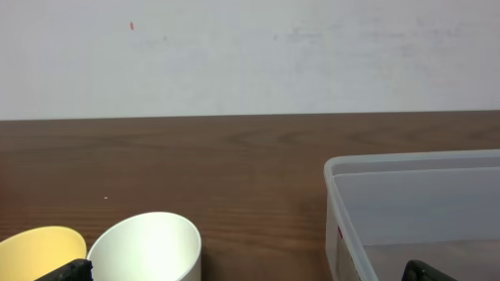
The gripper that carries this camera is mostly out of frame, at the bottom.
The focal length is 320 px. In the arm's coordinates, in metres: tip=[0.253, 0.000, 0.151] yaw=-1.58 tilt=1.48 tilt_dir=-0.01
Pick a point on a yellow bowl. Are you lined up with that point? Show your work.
Yellow bowl: pixel (33, 252)
Going straight down, the gripper lands: below the image
Error right in the image ~ -0.158 m
Error up in the image ~ 0.104 m
Image right, in the arm's axes = (cos(yaw), sin(yaw)) = (cos(-1.58), sin(-1.58)) = (-0.009, -1.000)
Image up, in the arm's axes = (-sin(yaw), cos(yaw)) = (1.000, -0.009)
Move = error right * image right + error up * image up = -0.158 * (-0.009, -1.000) + 0.104 * (1.000, -0.009) = (0.105, 0.157) m
Target = tip + move = (0.253, 0.000) + (0.105, 0.157) = (0.358, 0.157) m
Length of the move = sqrt(0.105**2 + 0.157**2) = 0.189 m
Lined up (within 0.02 m)? 0.189 >= 0.02, so no
